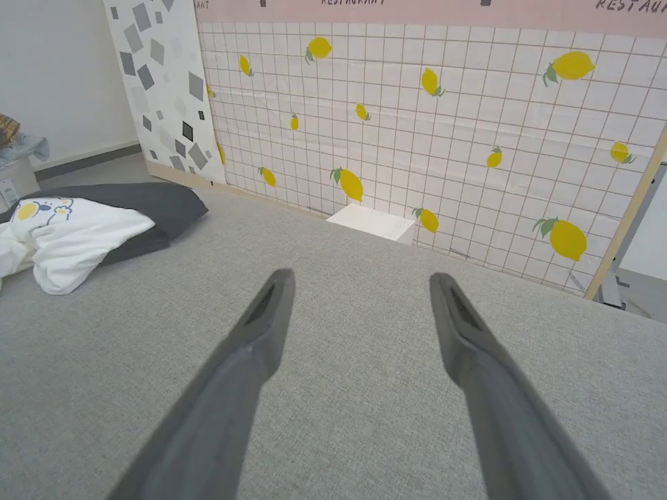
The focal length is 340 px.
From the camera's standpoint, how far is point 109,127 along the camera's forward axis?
1.813 m

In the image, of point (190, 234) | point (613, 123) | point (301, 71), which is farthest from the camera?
point (301, 71)

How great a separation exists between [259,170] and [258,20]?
45.7cm

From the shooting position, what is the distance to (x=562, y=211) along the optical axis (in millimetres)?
739

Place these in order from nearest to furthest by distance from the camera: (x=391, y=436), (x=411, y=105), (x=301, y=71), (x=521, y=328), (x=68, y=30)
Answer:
(x=391, y=436), (x=521, y=328), (x=411, y=105), (x=301, y=71), (x=68, y=30)

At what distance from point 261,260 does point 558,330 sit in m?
0.316

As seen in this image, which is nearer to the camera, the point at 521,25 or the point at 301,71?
the point at 521,25

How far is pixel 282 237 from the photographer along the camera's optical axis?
0.457 metres

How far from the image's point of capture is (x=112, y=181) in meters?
1.604

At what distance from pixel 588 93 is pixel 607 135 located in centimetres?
9.1

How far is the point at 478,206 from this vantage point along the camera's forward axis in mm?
846

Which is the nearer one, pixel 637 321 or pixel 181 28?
pixel 637 321

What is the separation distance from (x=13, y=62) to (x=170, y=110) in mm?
756

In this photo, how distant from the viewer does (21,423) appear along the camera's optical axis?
9.66 inches

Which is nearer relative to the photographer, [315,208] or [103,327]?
[103,327]

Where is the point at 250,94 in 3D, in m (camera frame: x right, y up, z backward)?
(-0.261, 0.494, -1.090)

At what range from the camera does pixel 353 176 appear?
101.7cm

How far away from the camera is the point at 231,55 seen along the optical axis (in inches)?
41.77

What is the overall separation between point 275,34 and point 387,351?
38.15 inches

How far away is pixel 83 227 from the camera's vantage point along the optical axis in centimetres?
37.9

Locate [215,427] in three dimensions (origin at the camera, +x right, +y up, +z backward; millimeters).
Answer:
(-22, -34, -66)

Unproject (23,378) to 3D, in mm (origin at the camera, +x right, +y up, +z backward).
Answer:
(-249, -103, -277)

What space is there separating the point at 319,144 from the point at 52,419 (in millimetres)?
914
